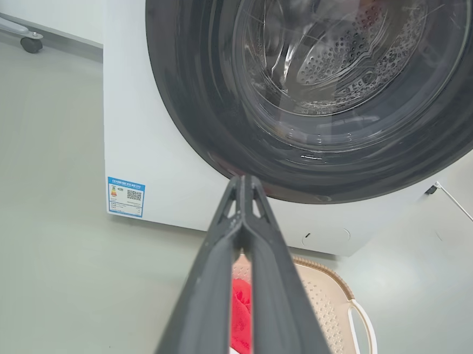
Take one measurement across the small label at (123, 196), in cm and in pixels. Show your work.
Real span ≈ 6.8 cm
Endpoints: (108, 194), (143, 199)
Span in pixels = √((143 - 108)² + (199 - 194)²) = 35 px
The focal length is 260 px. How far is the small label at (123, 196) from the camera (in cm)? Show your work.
Distance from the camera = focal length · real span / span in pixels = 260 · 6.8 / 35 = 50.5 cm
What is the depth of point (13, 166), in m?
0.561
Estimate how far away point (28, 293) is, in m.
0.417
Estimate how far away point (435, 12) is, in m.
0.307
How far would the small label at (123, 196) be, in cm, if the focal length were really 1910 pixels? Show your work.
Distance from the camera = focal length · real span / span in pixels = 1910 · 6.8 / 35 = 371.1 cm
